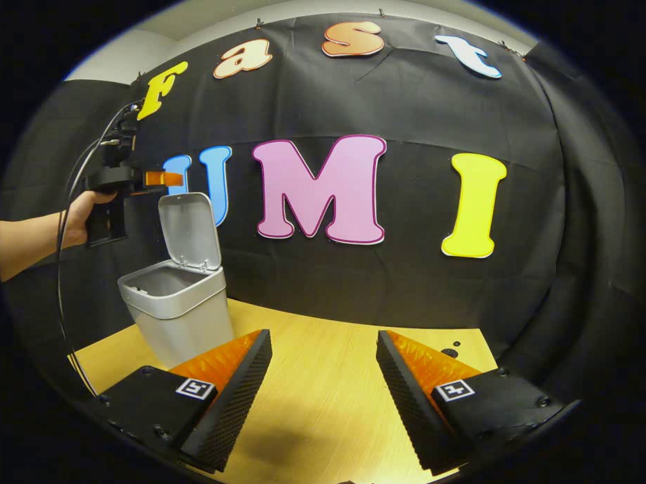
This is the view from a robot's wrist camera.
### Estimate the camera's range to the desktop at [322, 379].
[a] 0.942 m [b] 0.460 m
[b]

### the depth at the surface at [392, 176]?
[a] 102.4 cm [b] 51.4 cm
[b]

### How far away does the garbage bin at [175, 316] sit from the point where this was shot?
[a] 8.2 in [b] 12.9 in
[b]

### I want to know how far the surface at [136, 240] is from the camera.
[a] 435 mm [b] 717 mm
[b]

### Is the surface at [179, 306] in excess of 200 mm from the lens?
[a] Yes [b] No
[a]

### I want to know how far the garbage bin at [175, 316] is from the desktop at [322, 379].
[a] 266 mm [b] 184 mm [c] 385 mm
[c]

